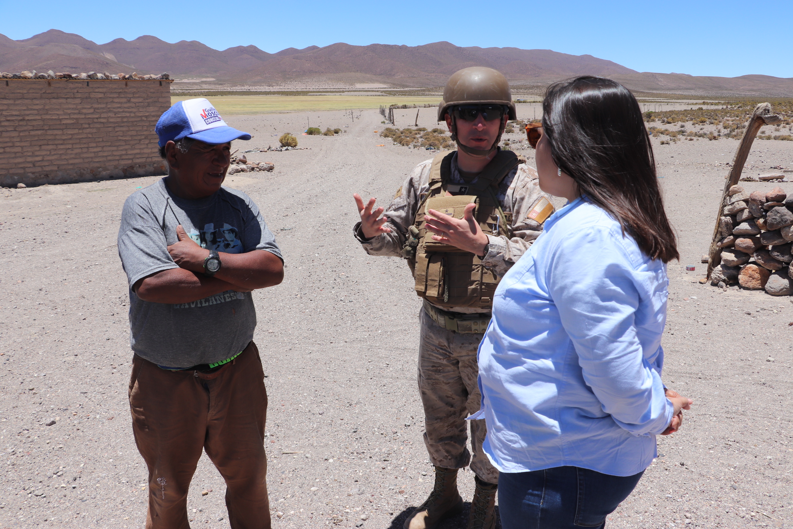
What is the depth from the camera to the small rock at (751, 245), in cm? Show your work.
Edges: (734, 246), (764, 246)
Physical size across the view ≈ 36.4 cm
Apparent size = 764 - 734 = 30 px
Focal length ≈ 520 px
Distance = focal length · physical size / apparent size = 520 · 36.4 / 30 = 630.9 cm
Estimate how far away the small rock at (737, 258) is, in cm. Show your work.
Edges: (720, 254), (749, 259)
Physical size across the view ≈ 37.1 cm
Apparent size = √((749 - 720)² + (259 - 254)²) = 29 px
Distance = focal length · physical size / apparent size = 520 · 37.1 / 29 = 665.2 cm
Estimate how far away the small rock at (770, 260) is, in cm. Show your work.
Edges: (755, 251), (779, 270)
Physical size across the view ≈ 37.0 cm
Apparent size = √((779 - 755)² + (270 - 251)²) = 31 px
Distance = focal length · physical size / apparent size = 520 · 37.0 / 31 = 620.6 cm
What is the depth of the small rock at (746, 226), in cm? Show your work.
Edges: (732, 231), (760, 230)
Physical size across the view ≈ 34.3 cm
Apparent size = √((760 - 732)² + (231 - 230)²) = 28 px
Distance = focal length · physical size / apparent size = 520 · 34.3 / 28 = 637.0 cm
